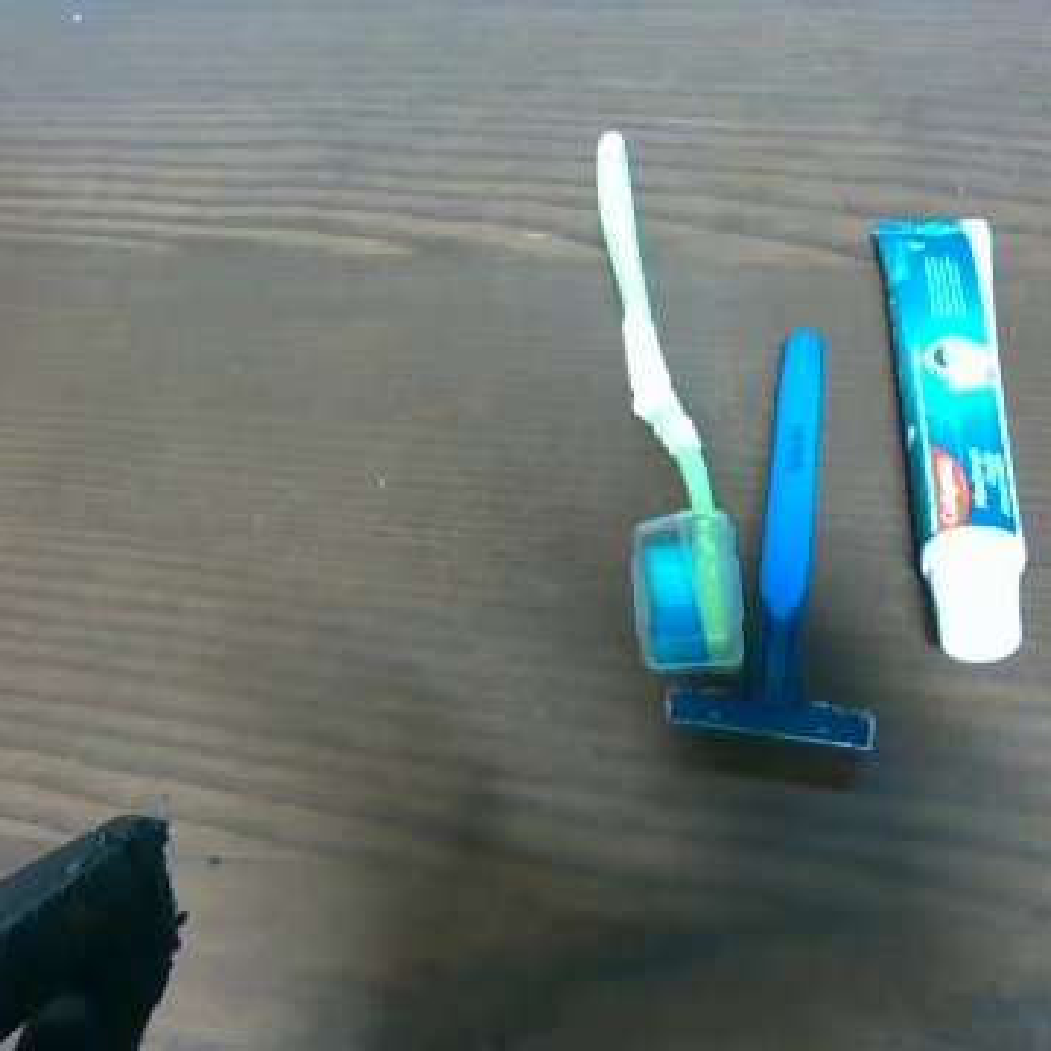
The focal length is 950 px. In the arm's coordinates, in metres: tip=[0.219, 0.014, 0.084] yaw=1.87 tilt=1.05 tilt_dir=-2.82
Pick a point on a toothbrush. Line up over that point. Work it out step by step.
Toothbrush: at (652, 395)
Going straight down, the gripper lands at: (616, 1002)
Gap right in the image ≈ 0.010 m
Gap up in the image ≈ 0.144 m
Image right, in the arm's axes = (cos(yaw), sin(yaw)) = (cos(1.87), sin(1.87)) = (-0.295, 0.956)
Image up, in the arm's axes = (-sin(yaw), cos(yaw)) = (-0.956, -0.295)
Move = gap right * image right + gap up * image up = 0.010 * (-0.295, 0.956) + 0.144 * (-0.956, -0.295) = (-0.141, -0.033) m
New position = tip + move = (0.219, 0.014) + (-0.141, -0.033) = (0.078, -0.019) m
Distance to move = sqrt((-0.141)^2 + (-0.033)^2) = 0.145 m
Lined up already (within 0.02 m)? 0.145 >= 0.02, so no
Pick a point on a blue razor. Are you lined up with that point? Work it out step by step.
Blue razor: at (769, 710)
Going straight down, the gripper lands at: (616, 1002)
Gap right in the image ≈ 0.031 m
Gap up in the image ≈ 0.053 m
Image right, in the arm's axes = (cos(yaw), sin(yaw)) = (cos(1.87), sin(1.87)) = (-0.295, 0.956)
Image up, in the arm's axes = (-sin(yaw), cos(yaw)) = (-0.956, -0.295)
Move = gap right * image right + gap up * image up = 0.031 * (-0.295, 0.956) + 0.053 * (-0.956, -0.295) = (-0.060, 0.014) m
New position = tip + move = (0.219, 0.014) + (-0.060, 0.014) = (0.159, 0.028) m
Distance to move = sqrt((-0.060)^2 + 0.014^2) = 0.062 m
Lined up (within 0.02 m)? 0.062 >= 0.02, so no
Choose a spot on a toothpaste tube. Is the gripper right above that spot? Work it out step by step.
Toothpaste tube: at (932, 249)
Going straight down, the gripper lands at: (616, 1002)
Gap right in the image ≈ 0.086 m
Gap up in the image ≈ 0.182 m
Image right, in the arm's axes = (cos(yaw), sin(yaw)) = (cos(1.87), sin(1.87)) = (-0.295, 0.956)
Image up, in the arm's axes = (-sin(yaw), cos(yaw)) = (-0.956, -0.295)
Move = gap right * image right + gap up * image up = 0.086 * (-0.295, 0.956) + 0.182 * (-0.956, -0.295) = (-0.199, 0.029) m
New position = tip + move = (0.219, 0.014) + (-0.199, 0.029) = (0.020, 0.043) m
Distance to move = sqrt((-0.199)^2 + 0.029^2) = 0.201 m
Lined up (within 0.02 m)? 0.201 >= 0.02, so no
